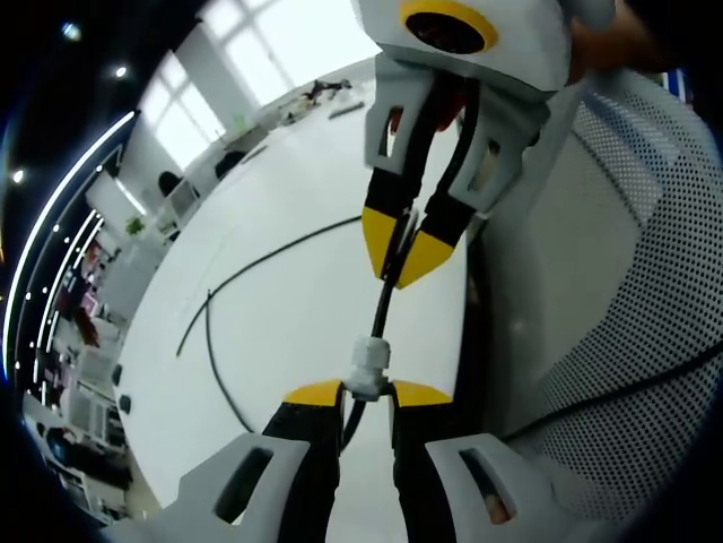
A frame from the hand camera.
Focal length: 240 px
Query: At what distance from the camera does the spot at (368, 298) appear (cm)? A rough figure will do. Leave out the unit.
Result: 28
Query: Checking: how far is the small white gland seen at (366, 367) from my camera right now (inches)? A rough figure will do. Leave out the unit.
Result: 4
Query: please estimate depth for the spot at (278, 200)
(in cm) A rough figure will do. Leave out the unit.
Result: 54
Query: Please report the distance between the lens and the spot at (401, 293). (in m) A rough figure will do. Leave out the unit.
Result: 0.26
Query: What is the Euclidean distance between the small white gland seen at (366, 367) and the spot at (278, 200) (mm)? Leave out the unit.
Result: 530
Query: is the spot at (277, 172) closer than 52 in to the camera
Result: yes
